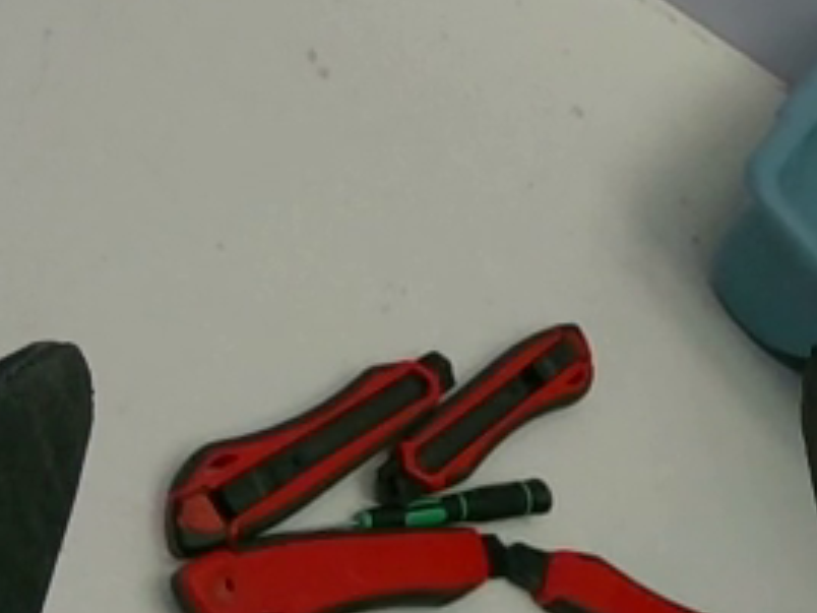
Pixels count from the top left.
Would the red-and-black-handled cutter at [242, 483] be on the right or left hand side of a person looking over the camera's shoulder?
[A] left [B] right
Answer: [A]
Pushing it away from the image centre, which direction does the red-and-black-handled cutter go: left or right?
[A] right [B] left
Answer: [B]
